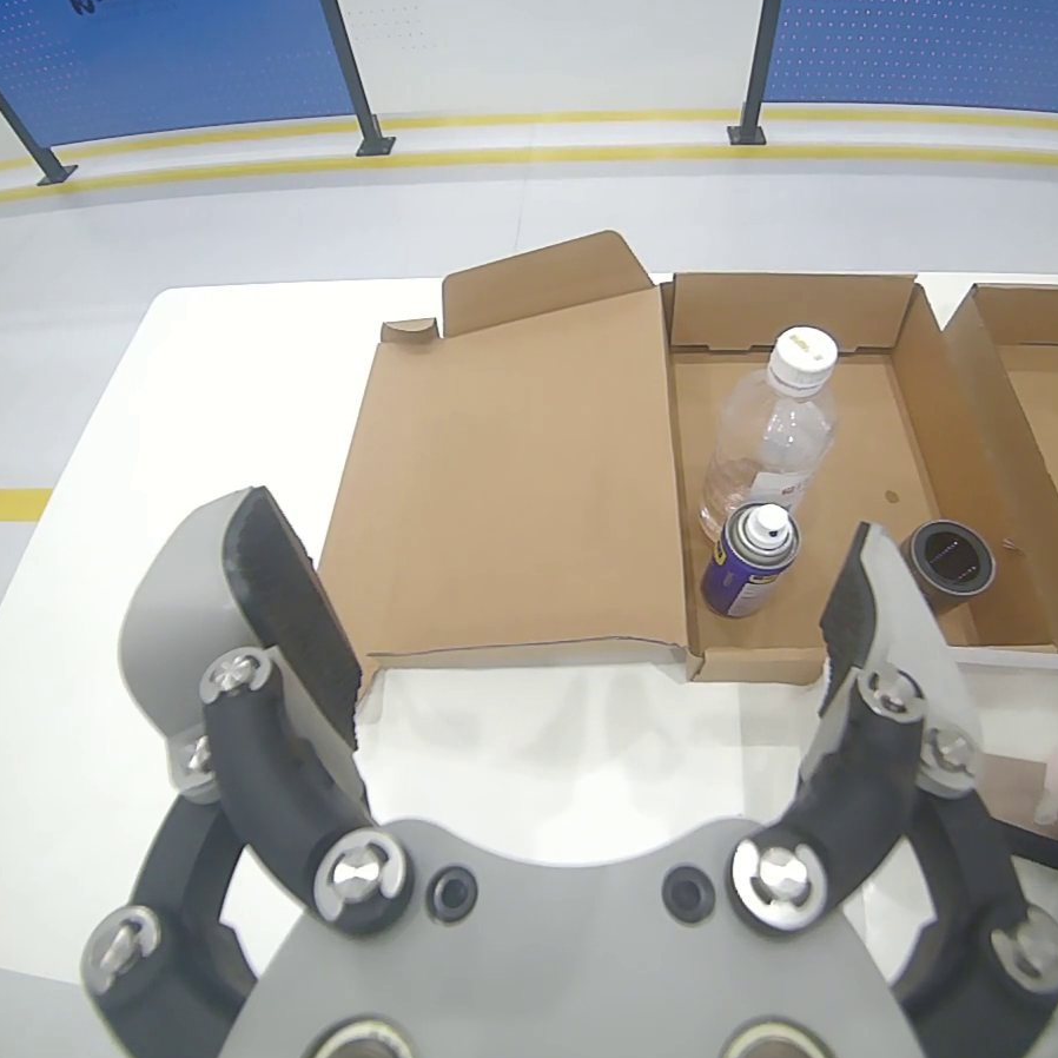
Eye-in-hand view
To grasp the spray can at [755, 547], what opening width is needed, in millimeters? 39 millimeters
Now find how far the spray can at [755, 547] is from the bottle at [777, 430]. Use millimeters. 65 millimeters
Work out how far the spray can at [755, 547] is from the camera's viewpoint. Use millimeters. 312 millimeters
